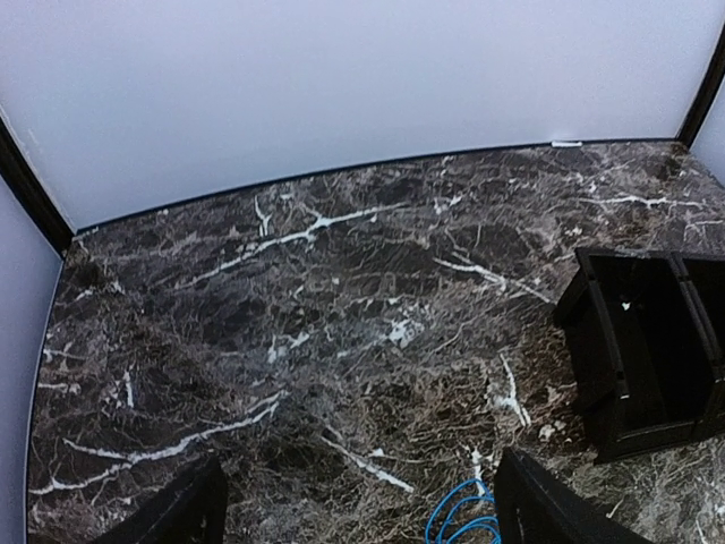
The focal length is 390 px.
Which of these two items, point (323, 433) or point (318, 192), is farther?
point (318, 192)

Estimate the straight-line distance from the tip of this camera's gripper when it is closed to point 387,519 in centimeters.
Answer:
20.6

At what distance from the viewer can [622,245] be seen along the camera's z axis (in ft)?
1.32

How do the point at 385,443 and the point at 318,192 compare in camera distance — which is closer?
the point at 385,443

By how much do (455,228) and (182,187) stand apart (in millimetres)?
363

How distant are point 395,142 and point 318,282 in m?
0.25

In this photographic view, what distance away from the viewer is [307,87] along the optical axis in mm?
427

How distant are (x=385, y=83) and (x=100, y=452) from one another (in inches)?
20.12

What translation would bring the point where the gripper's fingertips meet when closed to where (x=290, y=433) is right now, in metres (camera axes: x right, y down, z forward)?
(-0.053, 0.076, 0.204)

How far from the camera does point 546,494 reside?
0.213 ft

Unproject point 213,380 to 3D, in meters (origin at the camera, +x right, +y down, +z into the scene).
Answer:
(-0.126, 0.096, 0.327)

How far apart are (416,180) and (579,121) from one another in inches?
13.17

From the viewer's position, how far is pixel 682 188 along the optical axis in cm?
47.4

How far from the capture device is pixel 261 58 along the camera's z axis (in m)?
0.38

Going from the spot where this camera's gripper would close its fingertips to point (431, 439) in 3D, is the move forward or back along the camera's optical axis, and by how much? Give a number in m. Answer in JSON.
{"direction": "forward", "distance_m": 0.197}

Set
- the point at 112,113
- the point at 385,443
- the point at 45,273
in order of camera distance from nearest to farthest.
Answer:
the point at 385,443 < the point at 112,113 < the point at 45,273

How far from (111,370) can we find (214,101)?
0.32 m

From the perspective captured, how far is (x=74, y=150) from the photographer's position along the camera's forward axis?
39.7cm

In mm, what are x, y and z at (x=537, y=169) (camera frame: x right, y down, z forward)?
(260, -146, 493)

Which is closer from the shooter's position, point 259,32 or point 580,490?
point 580,490

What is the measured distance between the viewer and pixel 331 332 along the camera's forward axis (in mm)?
354

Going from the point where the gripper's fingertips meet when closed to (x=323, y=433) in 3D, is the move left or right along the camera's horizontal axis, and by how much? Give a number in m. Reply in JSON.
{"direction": "left", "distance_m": 0.026}

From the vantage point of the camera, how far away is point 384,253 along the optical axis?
40.8 centimetres

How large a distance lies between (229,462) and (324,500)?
8.3 cm

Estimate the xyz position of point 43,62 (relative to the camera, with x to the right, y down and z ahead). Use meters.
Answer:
(-0.352, -0.240, 0.299)

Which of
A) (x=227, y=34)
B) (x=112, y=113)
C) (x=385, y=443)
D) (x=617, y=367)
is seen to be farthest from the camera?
(x=112, y=113)

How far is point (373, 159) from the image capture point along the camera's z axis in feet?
1.74
